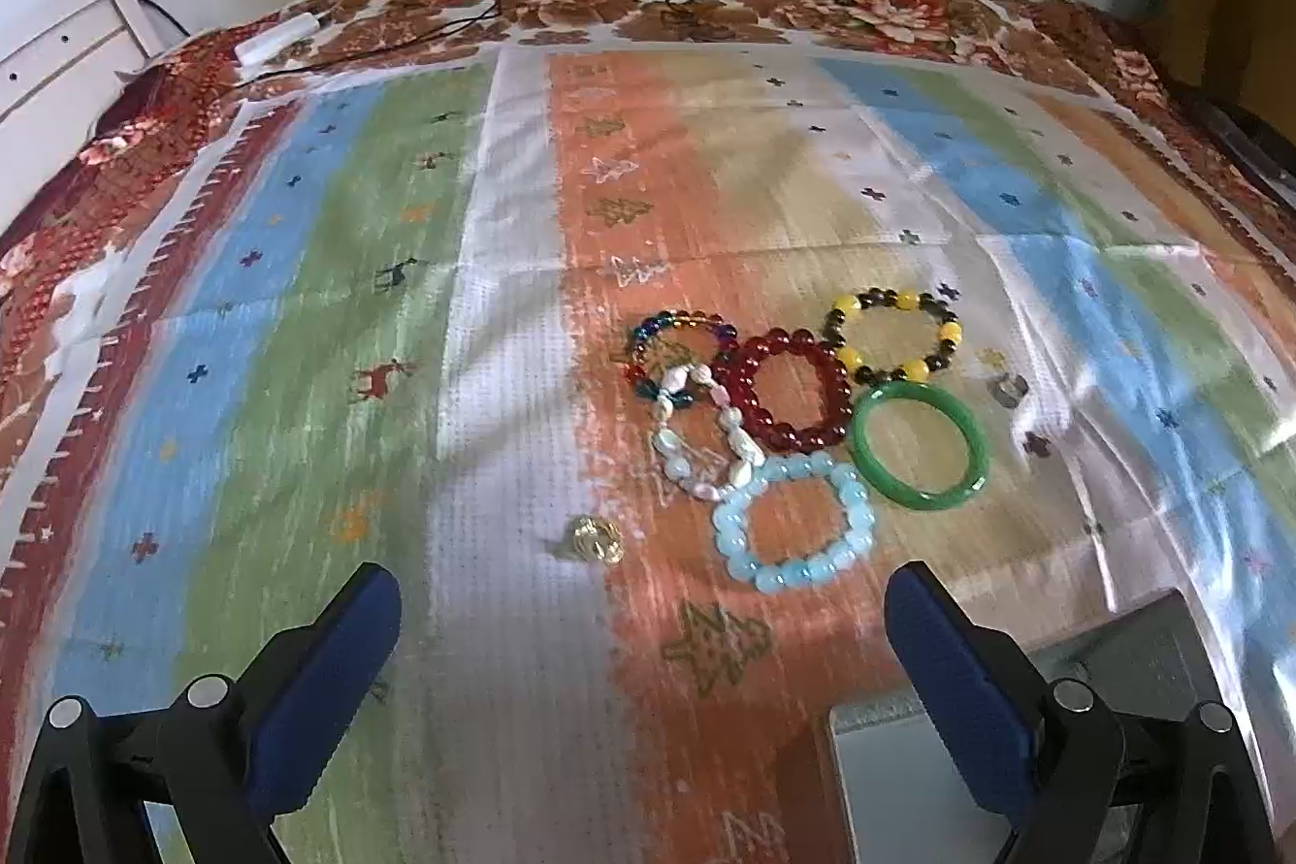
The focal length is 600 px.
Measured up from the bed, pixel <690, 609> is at zero centimetres.
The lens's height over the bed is twenty-one centimetres.
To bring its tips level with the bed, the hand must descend nine centimetres.
